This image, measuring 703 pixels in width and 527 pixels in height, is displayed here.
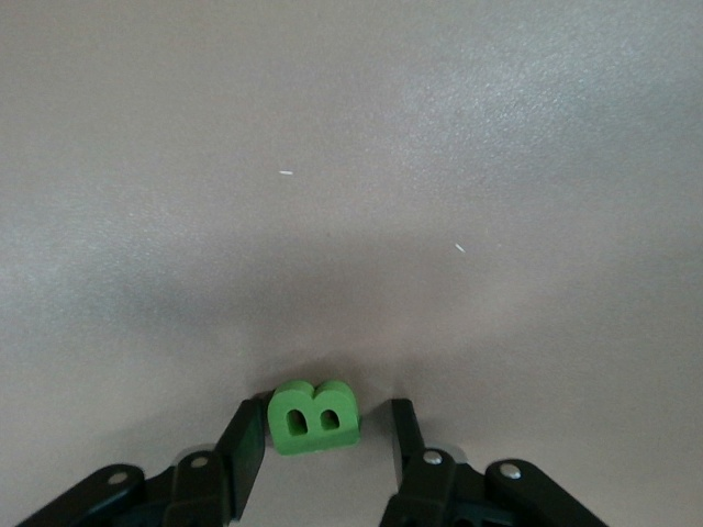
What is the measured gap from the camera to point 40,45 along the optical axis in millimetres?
144

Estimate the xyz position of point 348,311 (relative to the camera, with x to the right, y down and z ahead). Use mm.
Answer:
(-2, 16, 151)

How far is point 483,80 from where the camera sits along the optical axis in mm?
138

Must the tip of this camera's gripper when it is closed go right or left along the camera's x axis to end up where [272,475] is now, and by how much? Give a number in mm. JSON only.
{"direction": "left", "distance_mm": 20}

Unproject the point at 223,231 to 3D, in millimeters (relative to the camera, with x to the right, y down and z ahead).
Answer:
(-46, -12, 150)

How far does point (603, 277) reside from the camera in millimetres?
145

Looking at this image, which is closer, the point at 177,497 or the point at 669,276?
the point at 177,497

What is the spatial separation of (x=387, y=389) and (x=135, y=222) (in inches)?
4.27

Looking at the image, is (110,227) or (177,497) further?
(110,227)

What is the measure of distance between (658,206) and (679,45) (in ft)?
0.167

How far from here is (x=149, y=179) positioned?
5.84 inches

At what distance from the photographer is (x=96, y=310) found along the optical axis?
15.6cm

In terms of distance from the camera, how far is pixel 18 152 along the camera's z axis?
0.150m

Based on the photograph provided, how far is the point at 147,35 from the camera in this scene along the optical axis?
0.465 feet

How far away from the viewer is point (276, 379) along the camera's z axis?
156mm

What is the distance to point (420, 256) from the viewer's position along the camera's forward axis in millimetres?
147

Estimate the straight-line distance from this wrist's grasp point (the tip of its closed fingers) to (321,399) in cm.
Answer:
2.2

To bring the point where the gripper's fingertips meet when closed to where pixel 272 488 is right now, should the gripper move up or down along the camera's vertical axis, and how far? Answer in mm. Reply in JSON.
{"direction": "down", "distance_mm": 26}

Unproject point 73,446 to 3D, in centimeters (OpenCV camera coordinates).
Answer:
(-11.0, 7.1, 16.5)

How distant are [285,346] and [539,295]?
92mm

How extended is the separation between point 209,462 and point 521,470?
0.081 meters

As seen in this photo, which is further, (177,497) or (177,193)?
(177,193)

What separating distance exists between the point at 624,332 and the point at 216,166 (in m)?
0.153

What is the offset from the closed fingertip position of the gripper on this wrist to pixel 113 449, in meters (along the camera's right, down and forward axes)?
(-0.083, 0.012, 0.000)

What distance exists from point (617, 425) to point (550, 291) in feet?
0.184
